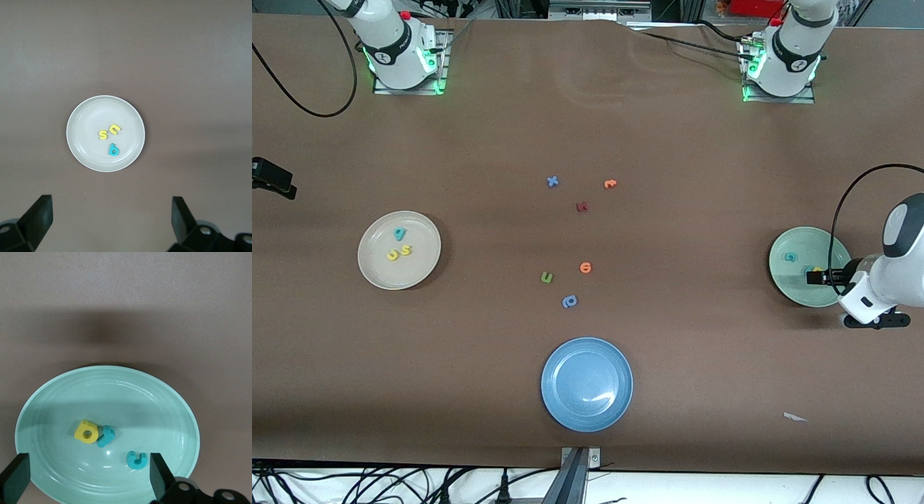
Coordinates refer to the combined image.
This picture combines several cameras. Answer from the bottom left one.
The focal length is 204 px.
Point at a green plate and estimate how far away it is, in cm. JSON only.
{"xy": [107, 394], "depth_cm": 21.7}
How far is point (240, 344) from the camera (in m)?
0.196
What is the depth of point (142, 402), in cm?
21.9
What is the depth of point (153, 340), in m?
0.198
